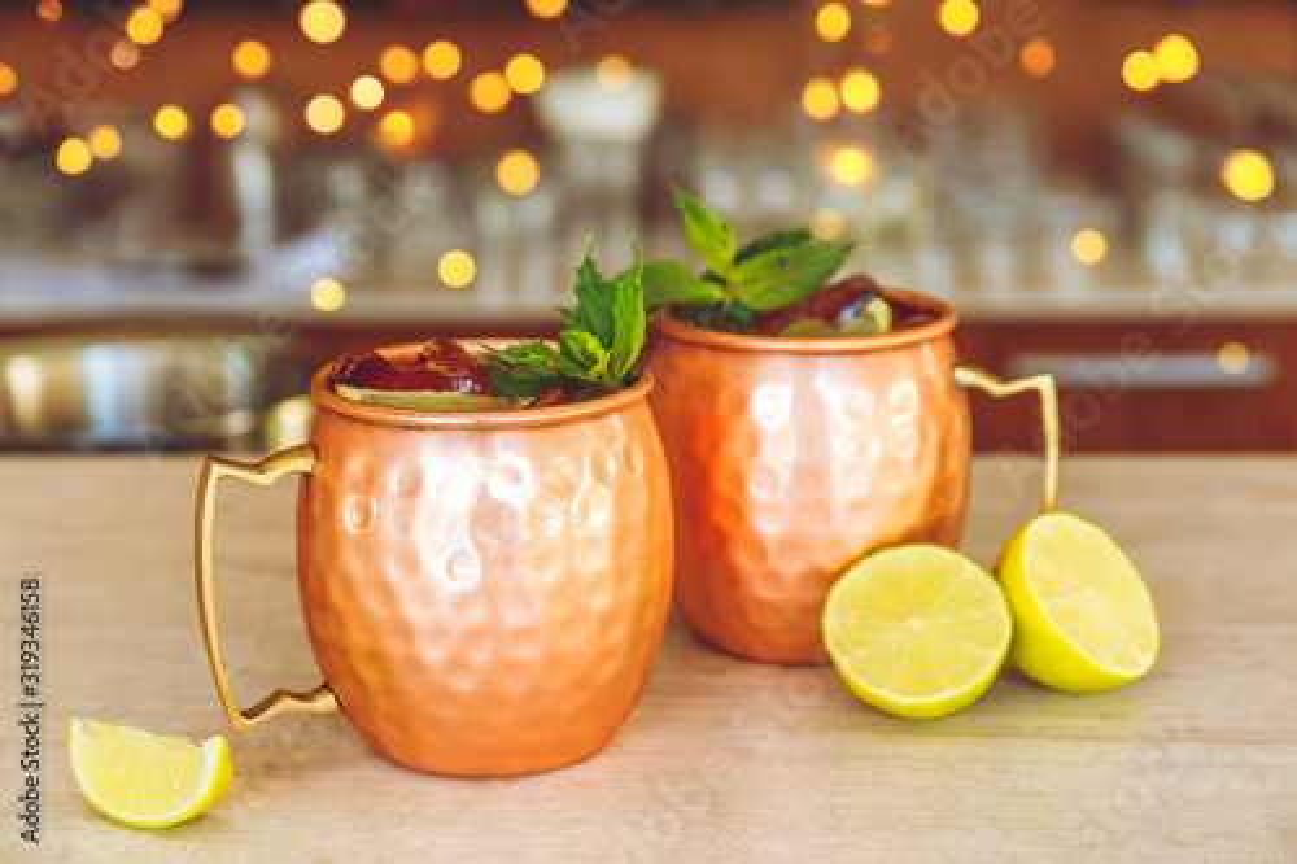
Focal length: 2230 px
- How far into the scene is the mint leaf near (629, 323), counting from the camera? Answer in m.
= 0.555
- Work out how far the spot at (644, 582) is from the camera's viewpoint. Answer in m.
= 0.566
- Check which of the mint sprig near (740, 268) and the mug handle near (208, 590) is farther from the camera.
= mint sprig
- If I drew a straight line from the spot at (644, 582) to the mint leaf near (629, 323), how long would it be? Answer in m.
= 0.066
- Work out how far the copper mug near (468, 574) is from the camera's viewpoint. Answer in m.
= 0.538
